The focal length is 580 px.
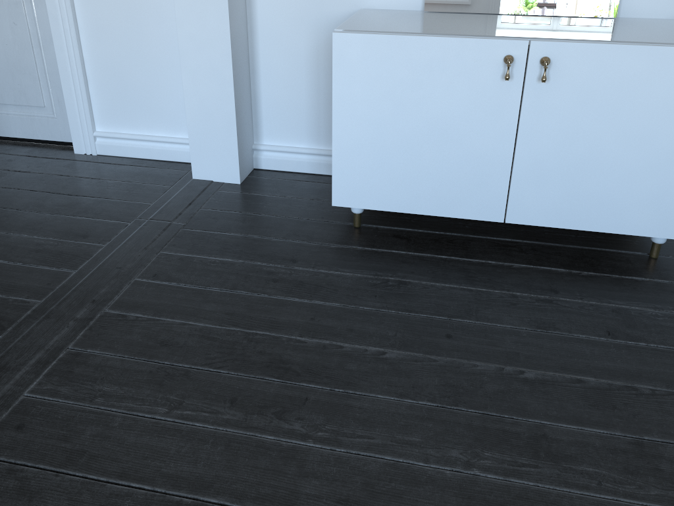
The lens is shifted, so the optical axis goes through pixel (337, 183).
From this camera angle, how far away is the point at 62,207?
91.5 inches

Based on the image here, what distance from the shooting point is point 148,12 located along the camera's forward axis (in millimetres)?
2524

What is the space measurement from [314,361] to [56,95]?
2.08 metres

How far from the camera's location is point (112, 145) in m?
2.81

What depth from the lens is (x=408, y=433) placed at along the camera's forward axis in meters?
1.30

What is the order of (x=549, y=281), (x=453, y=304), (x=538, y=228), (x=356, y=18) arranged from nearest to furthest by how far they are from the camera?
(x=453, y=304), (x=549, y=281), (x=538, y=228), (x=356, y=18)

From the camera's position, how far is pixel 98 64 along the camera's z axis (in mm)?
2674

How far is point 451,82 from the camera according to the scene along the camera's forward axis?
182 cm

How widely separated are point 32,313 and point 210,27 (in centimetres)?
122

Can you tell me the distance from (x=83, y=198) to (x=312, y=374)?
142 centimetres

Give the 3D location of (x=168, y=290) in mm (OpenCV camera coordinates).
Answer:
(-525, 333, 1804)

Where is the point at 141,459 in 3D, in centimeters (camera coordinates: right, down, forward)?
(-42, 59, 124)

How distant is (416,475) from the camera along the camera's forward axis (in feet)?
3.95

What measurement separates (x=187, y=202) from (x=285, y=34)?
31.8 inches

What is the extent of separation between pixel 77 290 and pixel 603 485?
1.50m

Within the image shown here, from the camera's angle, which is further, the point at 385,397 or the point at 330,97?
the point at 330,97

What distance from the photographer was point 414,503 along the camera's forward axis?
1145mm

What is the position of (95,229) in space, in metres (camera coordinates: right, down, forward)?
(-0.90, 0.17, 2.16)

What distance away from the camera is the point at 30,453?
49.1 inches

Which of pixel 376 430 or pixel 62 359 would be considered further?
pixel 62 359

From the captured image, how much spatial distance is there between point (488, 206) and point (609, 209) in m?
0.38

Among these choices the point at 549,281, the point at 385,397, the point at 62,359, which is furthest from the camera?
the point at 549,281

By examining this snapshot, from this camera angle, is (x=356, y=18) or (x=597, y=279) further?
(x=356, y=18)
